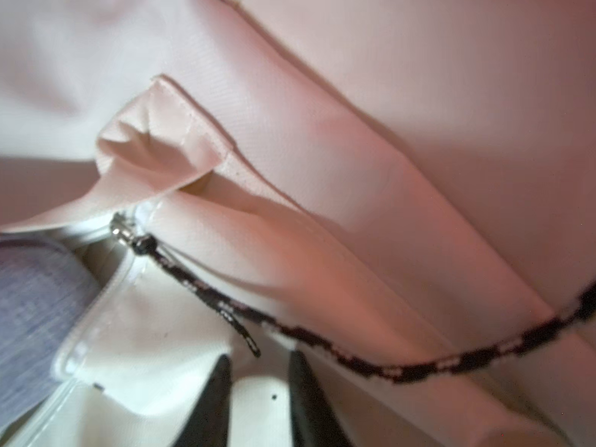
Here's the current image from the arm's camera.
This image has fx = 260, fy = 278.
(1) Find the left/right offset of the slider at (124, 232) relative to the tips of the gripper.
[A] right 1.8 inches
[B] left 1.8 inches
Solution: B
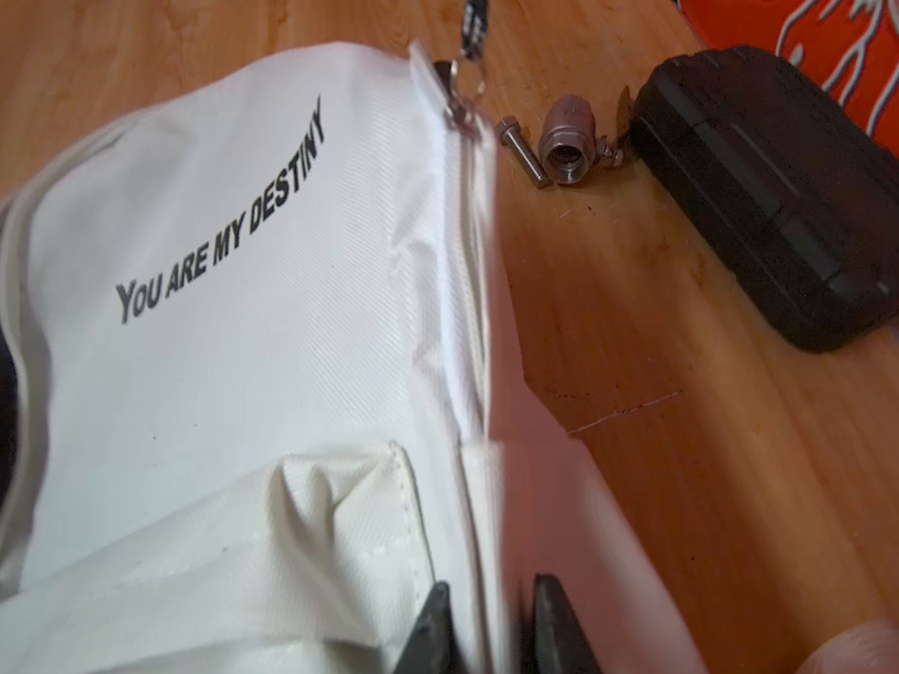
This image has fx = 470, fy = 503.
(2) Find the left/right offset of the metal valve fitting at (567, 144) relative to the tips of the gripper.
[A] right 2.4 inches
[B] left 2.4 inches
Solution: A
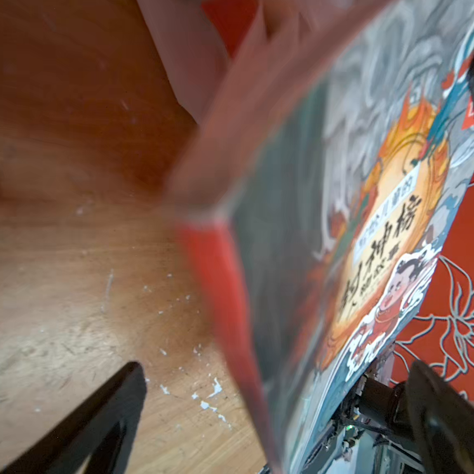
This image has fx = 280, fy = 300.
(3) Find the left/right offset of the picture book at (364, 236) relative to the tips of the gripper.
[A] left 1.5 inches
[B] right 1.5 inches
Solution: B
